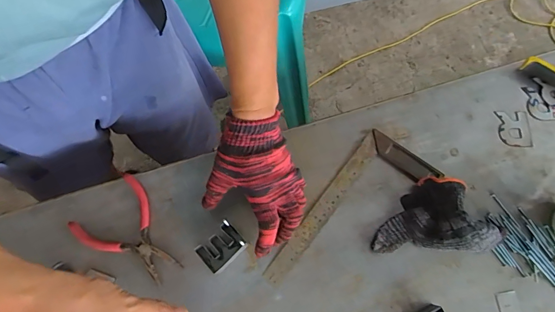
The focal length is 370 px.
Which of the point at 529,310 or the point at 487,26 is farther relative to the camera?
the point at 487,26

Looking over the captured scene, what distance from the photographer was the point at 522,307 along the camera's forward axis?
45.6 cm

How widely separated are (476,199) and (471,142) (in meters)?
0.081

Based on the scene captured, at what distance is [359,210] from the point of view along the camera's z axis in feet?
1.606

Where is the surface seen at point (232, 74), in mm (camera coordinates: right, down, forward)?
(-49, -89, 404)

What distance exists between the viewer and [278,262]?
0.467 m

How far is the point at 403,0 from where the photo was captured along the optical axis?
1505mm

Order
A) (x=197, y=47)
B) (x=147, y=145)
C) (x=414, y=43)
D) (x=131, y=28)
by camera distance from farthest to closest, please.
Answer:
(x=414, y=43) > (x=147, y=145) > (x=197, y=47) > (x=131, y=28)

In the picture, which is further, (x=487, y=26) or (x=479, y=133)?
(x=487, y=26)

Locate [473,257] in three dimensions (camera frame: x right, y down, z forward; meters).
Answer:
(0.250, 0.129, 0.471)

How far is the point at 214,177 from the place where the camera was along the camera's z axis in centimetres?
44.1

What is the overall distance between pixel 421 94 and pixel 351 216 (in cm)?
21.9

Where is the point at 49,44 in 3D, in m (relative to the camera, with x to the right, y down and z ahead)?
(-0.197, -0.097, 0.318)

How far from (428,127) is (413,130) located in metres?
0.023

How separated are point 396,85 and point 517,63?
0.815 m

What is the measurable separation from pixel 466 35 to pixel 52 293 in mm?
1658

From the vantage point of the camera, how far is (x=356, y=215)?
48.6cm

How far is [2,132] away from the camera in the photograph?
45.3 cm

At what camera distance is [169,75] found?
21.16 inches

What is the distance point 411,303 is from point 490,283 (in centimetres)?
10.4

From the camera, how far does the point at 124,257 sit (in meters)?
0.484

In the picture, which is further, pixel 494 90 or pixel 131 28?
pixel 494 90

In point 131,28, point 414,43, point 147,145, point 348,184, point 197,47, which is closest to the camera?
point 131,28
